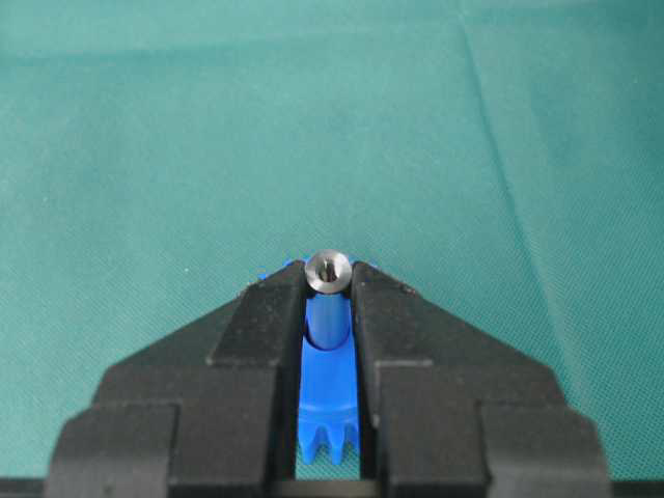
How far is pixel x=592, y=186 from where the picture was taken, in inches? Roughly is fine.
11 in.
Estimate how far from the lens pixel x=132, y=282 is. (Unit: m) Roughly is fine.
0.26 m.
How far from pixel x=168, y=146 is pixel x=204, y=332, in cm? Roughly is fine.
19 cm.
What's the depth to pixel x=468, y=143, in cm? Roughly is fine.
29 cm.
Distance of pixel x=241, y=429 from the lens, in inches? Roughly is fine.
3 in.
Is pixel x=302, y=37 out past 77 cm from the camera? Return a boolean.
False
